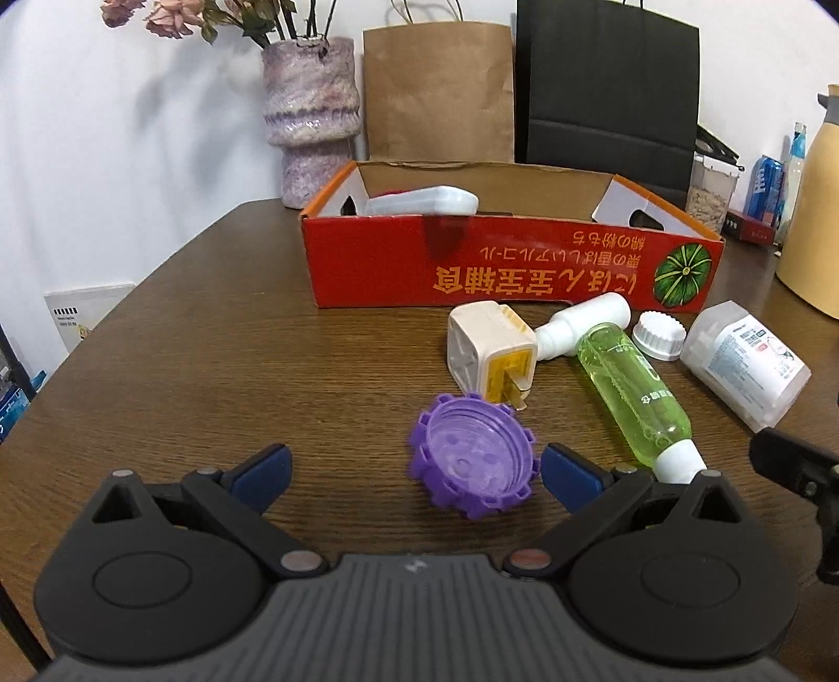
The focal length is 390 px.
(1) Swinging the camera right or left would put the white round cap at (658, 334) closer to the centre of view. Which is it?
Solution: right
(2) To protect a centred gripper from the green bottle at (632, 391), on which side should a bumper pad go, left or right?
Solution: right
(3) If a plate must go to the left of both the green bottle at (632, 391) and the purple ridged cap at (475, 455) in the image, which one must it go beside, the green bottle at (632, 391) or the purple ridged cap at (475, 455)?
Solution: the purple ridged cap
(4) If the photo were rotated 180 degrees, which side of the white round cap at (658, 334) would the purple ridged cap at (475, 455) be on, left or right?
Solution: right
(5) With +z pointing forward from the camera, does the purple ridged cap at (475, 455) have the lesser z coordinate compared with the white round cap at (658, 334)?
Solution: yes
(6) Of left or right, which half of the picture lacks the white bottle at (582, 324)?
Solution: left
